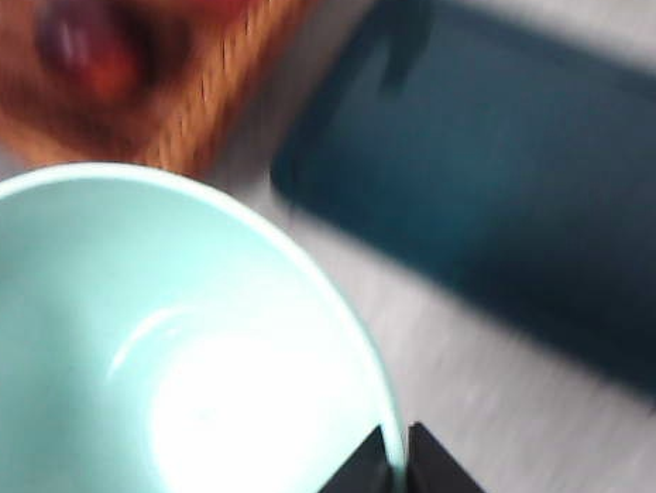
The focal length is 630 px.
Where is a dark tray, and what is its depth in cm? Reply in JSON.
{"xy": [628, 214], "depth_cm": 32.3}
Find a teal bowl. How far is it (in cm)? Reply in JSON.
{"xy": [157, 379], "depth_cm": 16.7}
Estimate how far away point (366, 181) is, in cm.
35.7
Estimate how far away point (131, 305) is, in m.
0.16
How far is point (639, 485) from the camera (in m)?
0.29
